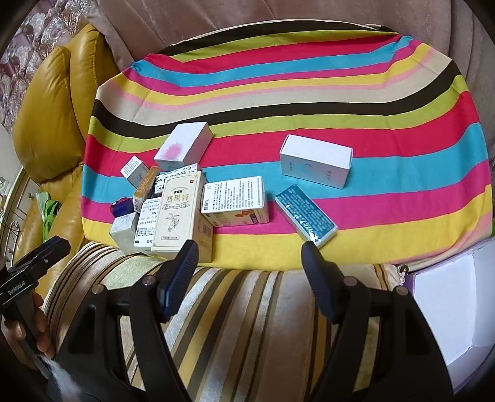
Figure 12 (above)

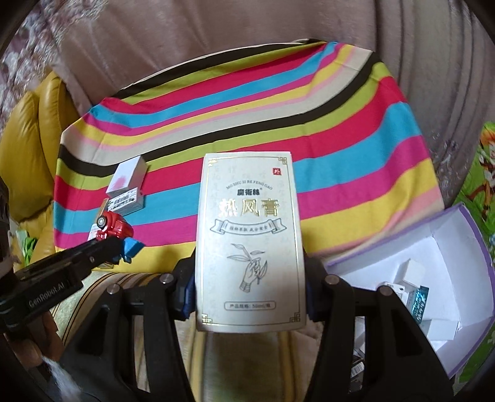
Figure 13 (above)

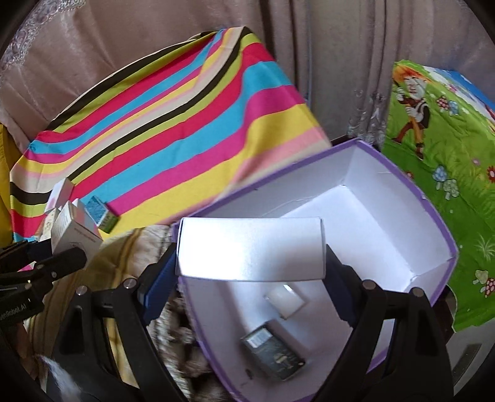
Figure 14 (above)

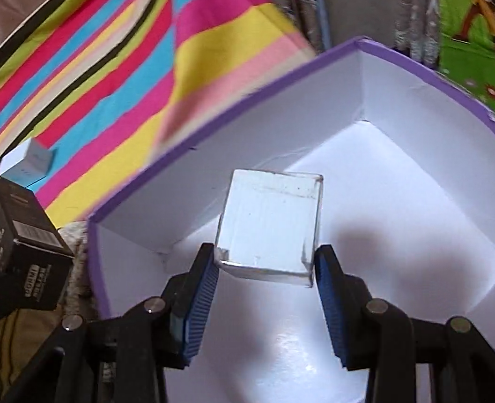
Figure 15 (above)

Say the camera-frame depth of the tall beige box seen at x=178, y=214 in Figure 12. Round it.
Approx. 7in.
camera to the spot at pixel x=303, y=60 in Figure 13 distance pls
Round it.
Approx. 19in.
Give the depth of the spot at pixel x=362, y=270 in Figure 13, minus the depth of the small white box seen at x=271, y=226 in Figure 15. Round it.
6in.
